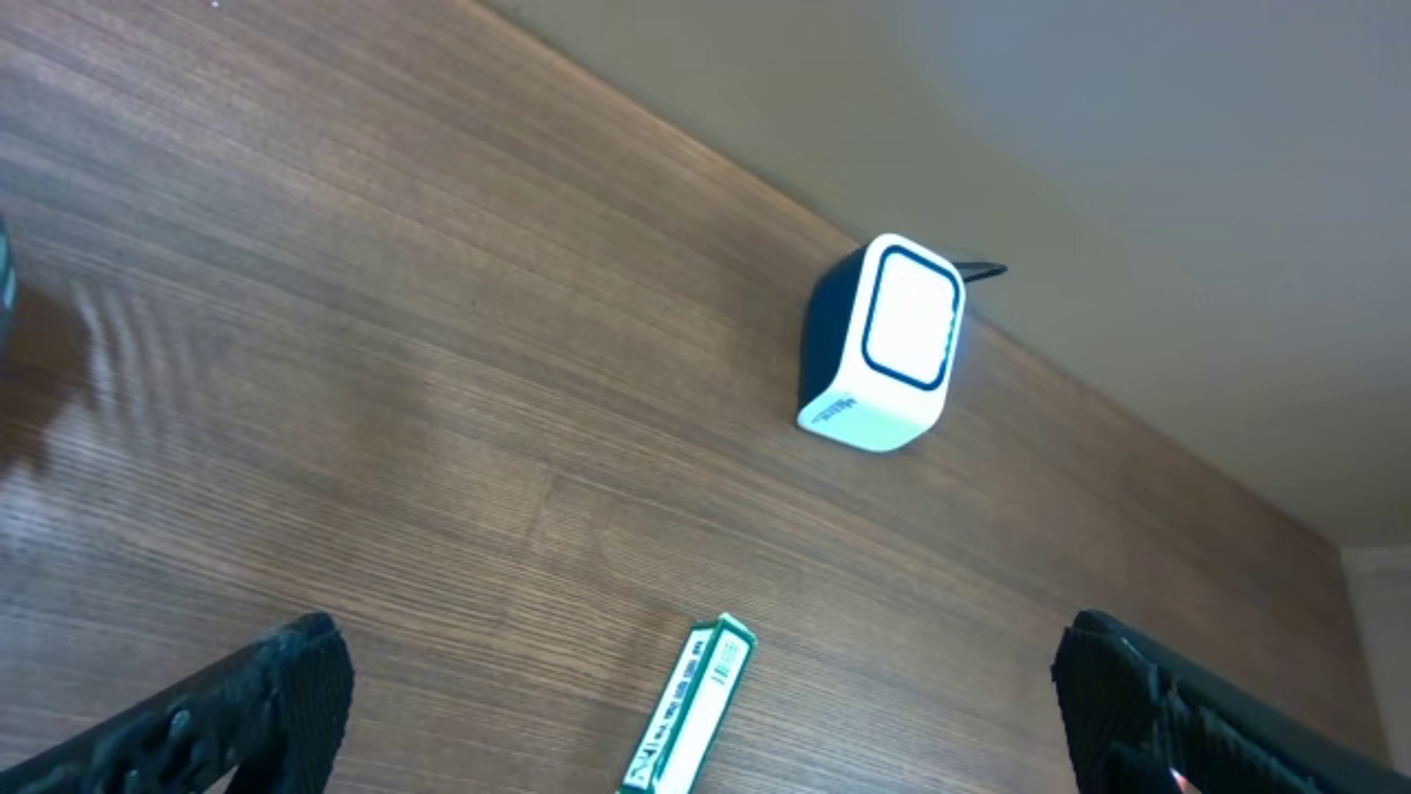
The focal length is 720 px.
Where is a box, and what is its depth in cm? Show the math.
Pixel: (717, 651)
Edge pixels: (659, 697), (719, 724)
Apparent span = √((719 - 659)² + (724 - 697)²) = 66 px
Actual span ≈ 3.3 cm
Distance from the camera = focal length × actual span / apparent span = 720 × 3.3 / 66 = 36.0 cm
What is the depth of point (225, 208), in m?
0.345
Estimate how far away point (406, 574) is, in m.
0.331
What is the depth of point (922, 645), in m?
0.476
